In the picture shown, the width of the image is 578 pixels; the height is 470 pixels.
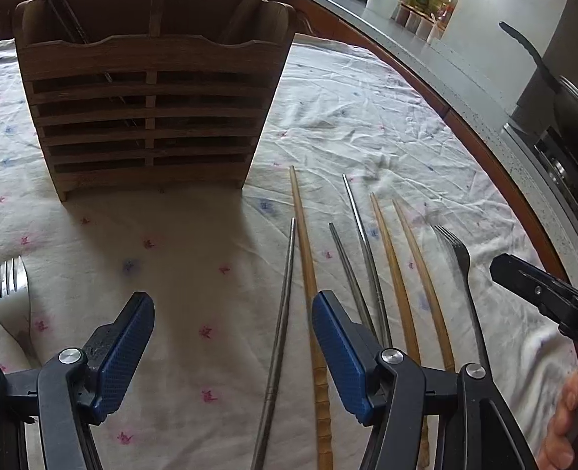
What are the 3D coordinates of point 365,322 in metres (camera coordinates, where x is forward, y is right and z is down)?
(0.201, 0.053, 0.059)

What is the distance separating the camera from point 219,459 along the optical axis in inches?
4.87

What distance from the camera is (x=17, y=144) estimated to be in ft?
0.580

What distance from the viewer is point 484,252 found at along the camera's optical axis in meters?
0.301

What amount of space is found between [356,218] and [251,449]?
0.621ft

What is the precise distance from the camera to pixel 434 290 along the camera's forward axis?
241 mm

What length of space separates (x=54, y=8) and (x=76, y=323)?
0.183m

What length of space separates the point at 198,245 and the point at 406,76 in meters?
0.614

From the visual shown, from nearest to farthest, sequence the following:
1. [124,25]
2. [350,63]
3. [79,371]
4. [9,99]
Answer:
[79,371] → [124,25] → [9,99] → [350,63]

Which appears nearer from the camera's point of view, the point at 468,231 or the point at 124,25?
the point at 124,25

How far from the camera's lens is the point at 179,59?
129 mm

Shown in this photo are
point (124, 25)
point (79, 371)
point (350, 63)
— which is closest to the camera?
point (79, 371)

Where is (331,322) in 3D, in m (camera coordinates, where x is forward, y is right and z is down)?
(0.102, 0.015, 0.029)

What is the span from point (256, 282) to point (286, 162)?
122 millimetres

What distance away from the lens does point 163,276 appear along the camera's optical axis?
0.558ft

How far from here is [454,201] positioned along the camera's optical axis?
1.101 ft

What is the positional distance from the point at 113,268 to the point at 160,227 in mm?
43

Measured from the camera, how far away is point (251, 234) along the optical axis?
0.210m

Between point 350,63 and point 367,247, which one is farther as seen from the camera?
point 350,63

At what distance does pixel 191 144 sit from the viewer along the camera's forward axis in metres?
0.182

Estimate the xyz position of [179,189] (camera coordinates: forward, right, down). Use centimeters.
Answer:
(21.1, -7.8, -3.3)

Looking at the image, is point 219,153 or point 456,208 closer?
point 219,153
